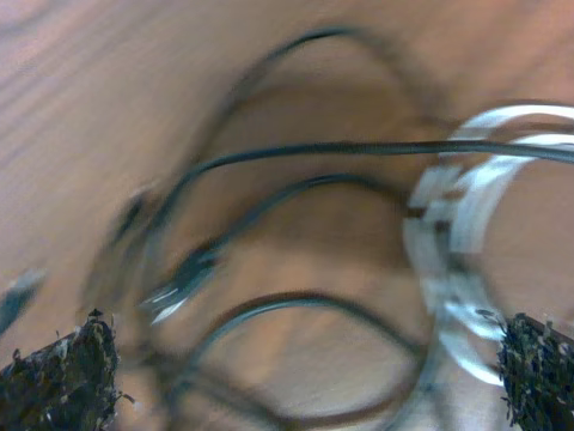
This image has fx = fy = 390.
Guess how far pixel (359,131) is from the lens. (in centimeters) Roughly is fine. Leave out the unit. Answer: 18
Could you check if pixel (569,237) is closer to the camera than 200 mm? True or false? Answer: True
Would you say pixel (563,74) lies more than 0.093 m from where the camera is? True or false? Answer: True
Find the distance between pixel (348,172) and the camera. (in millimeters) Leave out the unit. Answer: 183
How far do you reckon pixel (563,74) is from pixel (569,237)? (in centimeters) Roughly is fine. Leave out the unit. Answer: 7
